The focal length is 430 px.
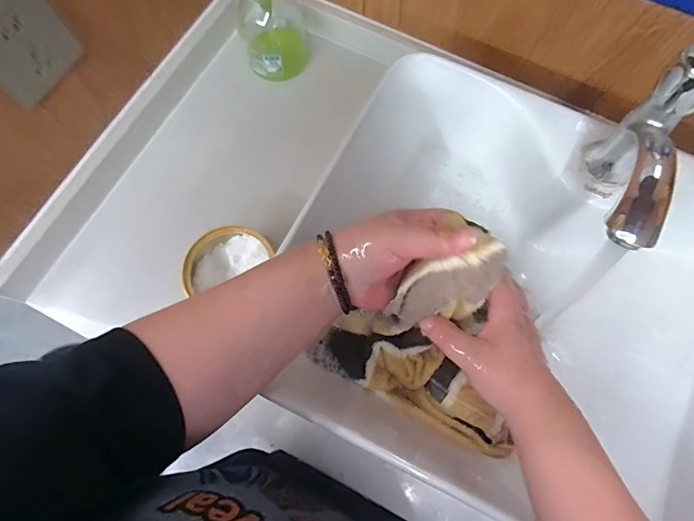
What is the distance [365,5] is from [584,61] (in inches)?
10.98

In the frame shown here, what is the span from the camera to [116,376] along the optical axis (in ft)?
0.85

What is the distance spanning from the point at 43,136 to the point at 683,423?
0.72m

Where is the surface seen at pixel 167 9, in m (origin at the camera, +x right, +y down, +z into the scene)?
(-0.219, -0.308, 0.538)

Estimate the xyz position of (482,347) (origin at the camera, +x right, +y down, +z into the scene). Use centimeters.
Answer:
(10.4, 6.6, 32.6)

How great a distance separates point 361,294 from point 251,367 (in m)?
0.09

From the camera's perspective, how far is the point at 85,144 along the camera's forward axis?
52.1cm

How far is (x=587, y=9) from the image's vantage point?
0.42 m

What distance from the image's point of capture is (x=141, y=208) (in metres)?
0.56

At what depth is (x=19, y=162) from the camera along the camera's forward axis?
0.47m

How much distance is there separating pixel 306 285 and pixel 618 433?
1.214 ft

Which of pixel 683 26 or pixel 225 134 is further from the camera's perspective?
pixel 225 134

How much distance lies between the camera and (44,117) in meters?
0.46

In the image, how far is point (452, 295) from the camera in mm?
312

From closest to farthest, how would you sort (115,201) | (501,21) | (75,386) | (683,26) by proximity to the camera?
(75,386)
(683,26)
(501,21)
(115,201)

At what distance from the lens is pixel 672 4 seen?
37.9 cm

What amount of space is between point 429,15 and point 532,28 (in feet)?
0.41

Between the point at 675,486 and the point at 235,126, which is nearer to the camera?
the point at 675,486

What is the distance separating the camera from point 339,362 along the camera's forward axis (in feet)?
1.42

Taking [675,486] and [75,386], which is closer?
[75,386]

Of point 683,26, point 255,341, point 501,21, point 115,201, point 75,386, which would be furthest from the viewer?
point 115,201

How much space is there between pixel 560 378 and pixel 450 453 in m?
0.15

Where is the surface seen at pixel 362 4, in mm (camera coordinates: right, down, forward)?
(21, -333, 558)
